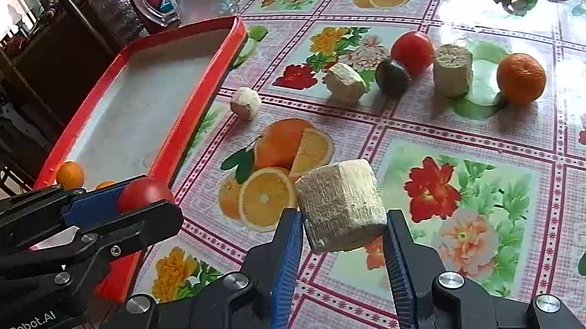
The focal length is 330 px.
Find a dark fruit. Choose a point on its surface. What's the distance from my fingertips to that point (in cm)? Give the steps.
Where the fingertips would meet: at (342, 224), depth ≈ 12.9 cm
Dark fruit: at (392, 77), depth ≈ 23.0 cm
Forward = object depth − fingertip depth = 23.0 − 12.9 = 10.1 cm
Right of the fingertips ≈ 3.6 cm
Down from the fingertips ≈ -7.6 cm
Total distance = √(forward² + right² + down²) = √(10.1² + 3.6² + (-7.6)²) = 13.1 cm
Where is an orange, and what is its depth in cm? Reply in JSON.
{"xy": [521, 77], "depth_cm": 19.1}
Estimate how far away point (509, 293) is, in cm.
13.8
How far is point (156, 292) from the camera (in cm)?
18.2
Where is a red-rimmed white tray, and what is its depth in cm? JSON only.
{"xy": [135, 123], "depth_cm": 30.7}
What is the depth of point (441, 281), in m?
0.08
